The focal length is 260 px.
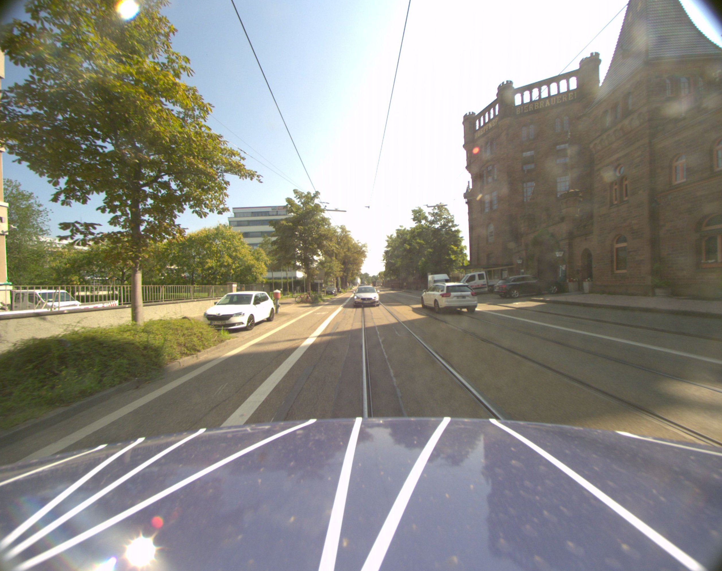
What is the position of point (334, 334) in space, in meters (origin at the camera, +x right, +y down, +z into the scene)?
(-0.89, 1.64, 8.63)

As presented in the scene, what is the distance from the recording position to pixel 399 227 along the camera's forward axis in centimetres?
6542

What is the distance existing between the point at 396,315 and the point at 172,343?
9.16 metres

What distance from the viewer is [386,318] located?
12190mm

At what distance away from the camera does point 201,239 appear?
2709 centimetres

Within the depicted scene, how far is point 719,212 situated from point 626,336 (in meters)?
9.32

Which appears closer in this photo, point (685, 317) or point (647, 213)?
point (685, 317)

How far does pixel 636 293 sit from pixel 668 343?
10365 millimetres

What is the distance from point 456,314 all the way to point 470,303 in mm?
2189

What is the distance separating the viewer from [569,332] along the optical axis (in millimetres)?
8003

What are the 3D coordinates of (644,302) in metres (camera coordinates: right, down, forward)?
(13.21, 0.78, 12.27)

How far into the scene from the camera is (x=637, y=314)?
1041 centimetres

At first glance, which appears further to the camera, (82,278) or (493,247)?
(493,247)

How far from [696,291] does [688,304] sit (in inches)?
76.3

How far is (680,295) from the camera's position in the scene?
1238 centimetres

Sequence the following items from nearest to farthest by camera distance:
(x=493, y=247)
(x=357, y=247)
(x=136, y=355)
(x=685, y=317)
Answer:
1. (x=136, y=355)
2. (x=685, y=317)
3. (x=493, y=247)
4. (x=357, y=247)

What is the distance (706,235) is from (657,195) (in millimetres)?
2928

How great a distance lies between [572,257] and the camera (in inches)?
761

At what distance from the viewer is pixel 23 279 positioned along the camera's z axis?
25.7 metres

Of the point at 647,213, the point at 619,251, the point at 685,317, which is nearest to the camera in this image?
the point at 685,317

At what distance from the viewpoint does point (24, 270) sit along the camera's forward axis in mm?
27720

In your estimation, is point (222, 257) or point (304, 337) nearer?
point (304, 337)

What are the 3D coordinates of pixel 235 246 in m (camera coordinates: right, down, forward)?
(-13.02, -3.97, 26.97)
